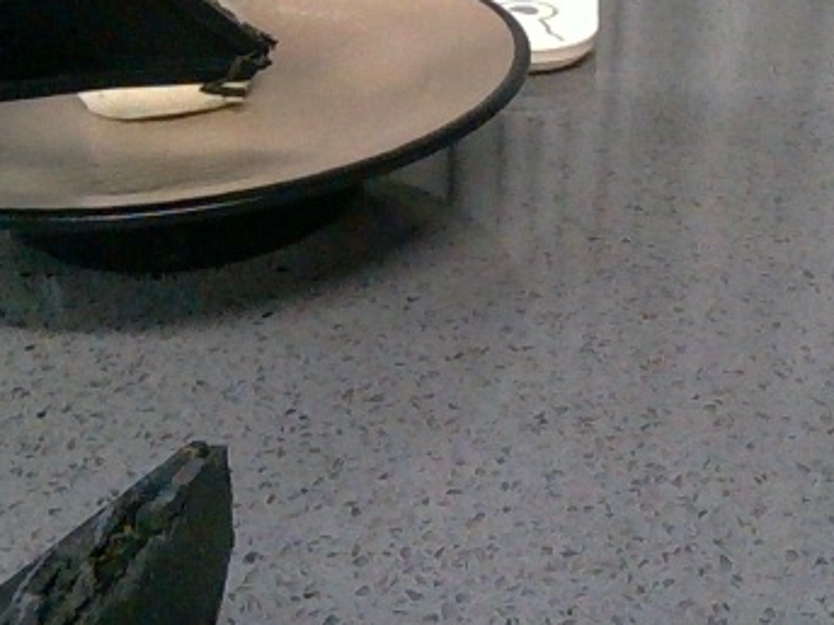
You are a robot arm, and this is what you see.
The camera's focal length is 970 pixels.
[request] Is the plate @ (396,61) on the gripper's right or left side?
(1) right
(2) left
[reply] 2
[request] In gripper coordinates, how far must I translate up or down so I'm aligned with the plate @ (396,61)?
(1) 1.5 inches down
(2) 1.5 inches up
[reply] 1
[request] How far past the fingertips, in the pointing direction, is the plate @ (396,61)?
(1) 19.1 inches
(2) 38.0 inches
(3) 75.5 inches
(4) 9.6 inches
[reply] 4
